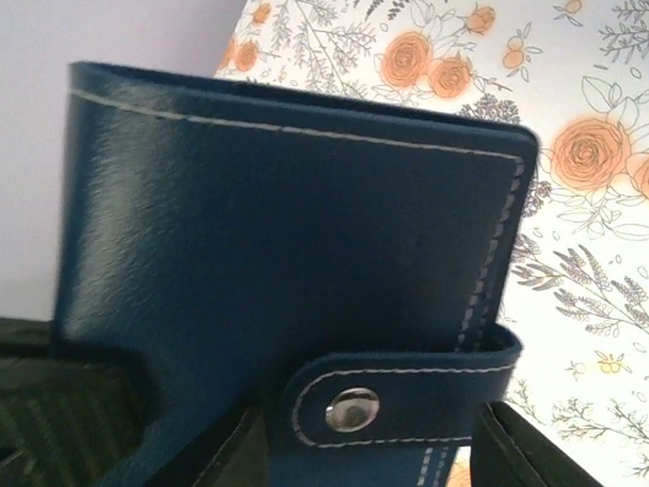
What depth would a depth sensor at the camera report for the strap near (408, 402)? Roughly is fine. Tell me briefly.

9 cm or so.

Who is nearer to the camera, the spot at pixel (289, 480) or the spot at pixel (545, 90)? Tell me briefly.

The spot at pixel (289, 480) is nearer.

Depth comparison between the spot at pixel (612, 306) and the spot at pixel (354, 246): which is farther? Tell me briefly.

The spot at pixel (612, 306) lies farther out.

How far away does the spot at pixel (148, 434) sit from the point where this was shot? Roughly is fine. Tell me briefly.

About 9 cm from the camera.

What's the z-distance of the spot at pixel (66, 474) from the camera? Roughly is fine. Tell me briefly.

Estimated at 8 cm.

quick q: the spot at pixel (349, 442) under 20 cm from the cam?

Yes

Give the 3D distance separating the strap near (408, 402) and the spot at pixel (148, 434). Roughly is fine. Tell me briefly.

roughly 4 cm

